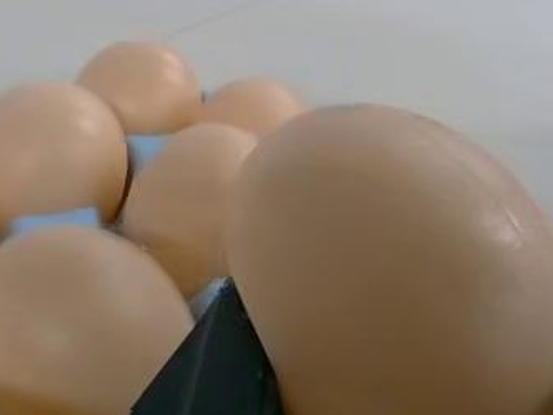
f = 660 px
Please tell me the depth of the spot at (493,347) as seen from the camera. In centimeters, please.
6.3 centimeters
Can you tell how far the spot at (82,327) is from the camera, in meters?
0.119 meters
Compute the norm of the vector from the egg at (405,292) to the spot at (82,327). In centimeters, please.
7.3 centimeters
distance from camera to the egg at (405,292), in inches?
2.6 inches
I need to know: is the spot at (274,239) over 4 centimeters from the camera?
yes
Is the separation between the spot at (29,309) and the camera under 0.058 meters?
no
